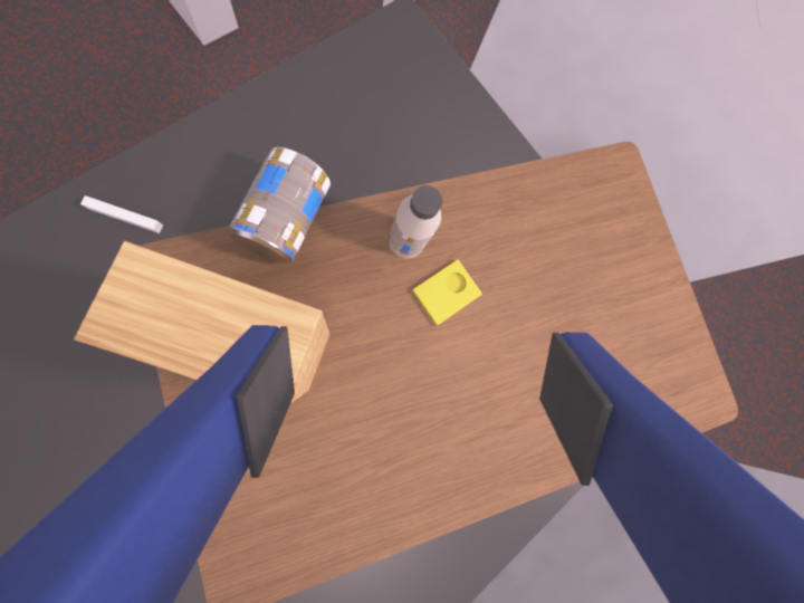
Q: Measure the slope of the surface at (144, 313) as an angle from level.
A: 0 degrees
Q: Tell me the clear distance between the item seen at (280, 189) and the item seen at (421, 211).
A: 8.5 centimetres
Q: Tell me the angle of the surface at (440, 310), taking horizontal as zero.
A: 0 degrees
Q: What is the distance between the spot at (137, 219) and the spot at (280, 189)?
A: 17.5 centimetres
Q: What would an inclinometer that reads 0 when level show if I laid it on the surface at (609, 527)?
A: 90 degrees
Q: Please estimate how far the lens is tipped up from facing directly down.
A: 13 degrees
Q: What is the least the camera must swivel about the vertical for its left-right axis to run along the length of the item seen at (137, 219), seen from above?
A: 18 degrees
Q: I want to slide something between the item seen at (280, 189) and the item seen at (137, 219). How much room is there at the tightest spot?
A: 8.9 centimetres
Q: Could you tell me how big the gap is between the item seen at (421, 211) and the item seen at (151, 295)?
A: 12.7 centimetres
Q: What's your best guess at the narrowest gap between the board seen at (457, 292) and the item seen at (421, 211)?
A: 3.3 centimetres
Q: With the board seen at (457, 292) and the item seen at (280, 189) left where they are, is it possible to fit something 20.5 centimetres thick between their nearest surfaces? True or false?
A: false
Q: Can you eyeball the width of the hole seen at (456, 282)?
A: 2.6 centimetres
